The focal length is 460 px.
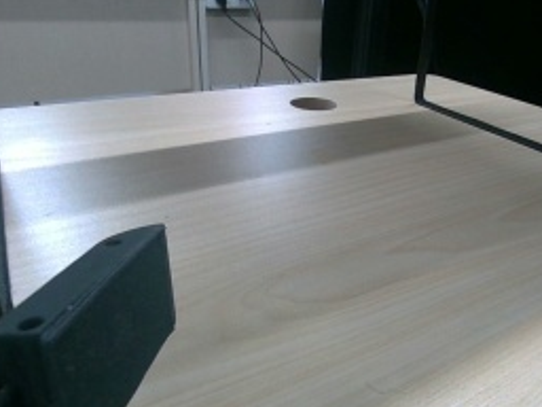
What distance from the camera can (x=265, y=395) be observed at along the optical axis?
0.580ft

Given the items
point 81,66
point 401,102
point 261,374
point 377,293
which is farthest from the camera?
point 81,66

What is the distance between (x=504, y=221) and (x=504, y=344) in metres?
0.12

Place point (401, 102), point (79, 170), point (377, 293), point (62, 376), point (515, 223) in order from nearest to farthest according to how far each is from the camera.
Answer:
point (62, 376) < point (377, 293) < point (515, 223) < point (79, 170) < point (401, 102)

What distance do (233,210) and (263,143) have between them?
4.91 inches

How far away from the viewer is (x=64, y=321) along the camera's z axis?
2.59 inches

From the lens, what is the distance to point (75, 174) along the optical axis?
13.89 inches

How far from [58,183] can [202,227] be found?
119 mm

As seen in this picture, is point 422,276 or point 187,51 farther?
point 187,51

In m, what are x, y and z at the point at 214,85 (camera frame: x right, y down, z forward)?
(-0.180, -0.389, 1.571)

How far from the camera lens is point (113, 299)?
7.6 cm

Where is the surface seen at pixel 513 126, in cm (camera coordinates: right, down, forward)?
(26.8, -8.6, 47.9)

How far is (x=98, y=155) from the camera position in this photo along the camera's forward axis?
382mm

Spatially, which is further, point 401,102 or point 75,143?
point 401,102

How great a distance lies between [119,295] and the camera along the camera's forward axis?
0.254 ft

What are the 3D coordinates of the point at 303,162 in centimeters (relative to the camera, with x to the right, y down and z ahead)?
(2.8, -3.4, 37.7)

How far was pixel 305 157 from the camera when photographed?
0.39m

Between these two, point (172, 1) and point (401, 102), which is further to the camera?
point (172, 1)

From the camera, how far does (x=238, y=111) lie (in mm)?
495

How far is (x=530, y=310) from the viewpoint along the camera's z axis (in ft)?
0.70

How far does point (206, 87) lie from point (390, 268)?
139.8 cm

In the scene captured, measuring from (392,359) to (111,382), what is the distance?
143mm

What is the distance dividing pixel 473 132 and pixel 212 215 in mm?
304
